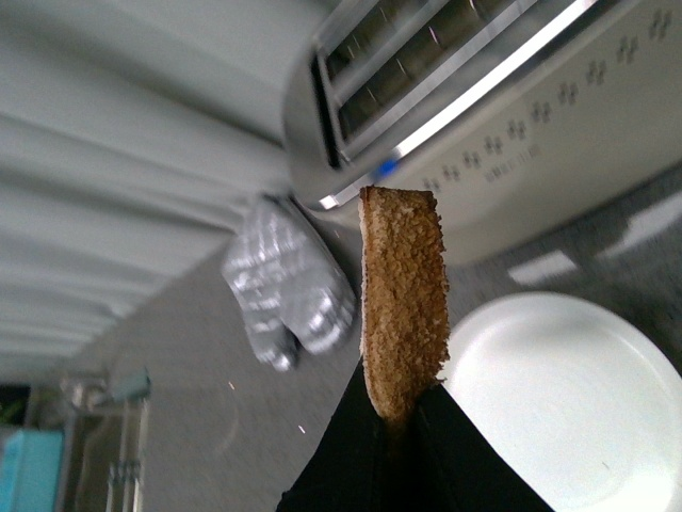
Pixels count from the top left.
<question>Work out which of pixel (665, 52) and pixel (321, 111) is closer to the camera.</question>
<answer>Pixel (665, 52).</answer>
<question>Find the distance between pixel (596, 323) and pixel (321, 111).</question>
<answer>9.2in.</answer>
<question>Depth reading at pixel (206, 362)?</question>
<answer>27.4in.</answer>
